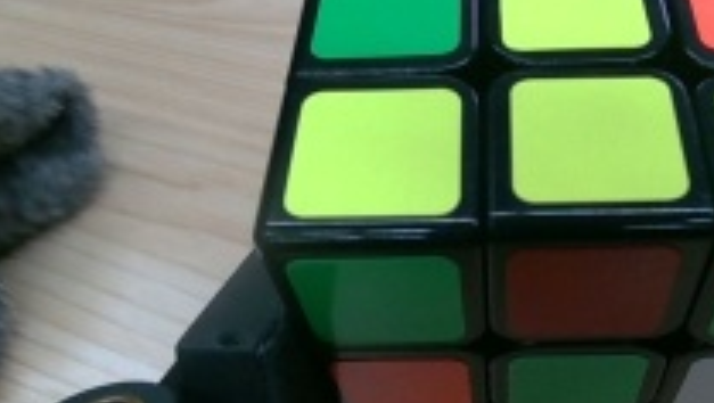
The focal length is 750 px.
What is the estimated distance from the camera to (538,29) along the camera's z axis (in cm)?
7.2

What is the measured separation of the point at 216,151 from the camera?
25.4 centimetres

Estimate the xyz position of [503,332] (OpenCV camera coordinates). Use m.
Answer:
(0.015, 0.013, 0.072)

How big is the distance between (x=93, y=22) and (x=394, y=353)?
26.5cm

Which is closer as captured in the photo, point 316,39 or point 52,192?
point 316,39

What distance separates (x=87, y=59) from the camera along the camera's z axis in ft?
0.955

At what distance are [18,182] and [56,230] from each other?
1.9cm

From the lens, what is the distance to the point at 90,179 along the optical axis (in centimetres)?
24.2

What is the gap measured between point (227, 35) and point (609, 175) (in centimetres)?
25.2

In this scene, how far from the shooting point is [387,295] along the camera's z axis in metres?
0.069

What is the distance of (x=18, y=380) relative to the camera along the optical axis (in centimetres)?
20.5

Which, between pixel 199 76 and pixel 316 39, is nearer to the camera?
pixel 316 39

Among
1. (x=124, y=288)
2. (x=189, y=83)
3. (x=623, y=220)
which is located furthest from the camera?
(x=189, y=83)

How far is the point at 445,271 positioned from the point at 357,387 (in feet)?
0.084

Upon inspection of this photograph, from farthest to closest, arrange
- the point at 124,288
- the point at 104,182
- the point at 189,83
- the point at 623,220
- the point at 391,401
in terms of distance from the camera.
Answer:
the point at 189,83 → the point at 104,182 → the point at 124,288 → the point at 391,401 → the point at 623,220

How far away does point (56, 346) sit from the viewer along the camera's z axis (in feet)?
0.690

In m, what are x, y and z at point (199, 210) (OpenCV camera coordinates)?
(-0.046, 0.003, 0.238)

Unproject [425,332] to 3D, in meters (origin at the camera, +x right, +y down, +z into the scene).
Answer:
(0.007, 0.013, 0.073)

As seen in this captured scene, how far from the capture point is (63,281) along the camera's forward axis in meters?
0.224

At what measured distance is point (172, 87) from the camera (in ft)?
0.910

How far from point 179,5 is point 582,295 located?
0.274m

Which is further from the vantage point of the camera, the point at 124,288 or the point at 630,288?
the point at 124,288
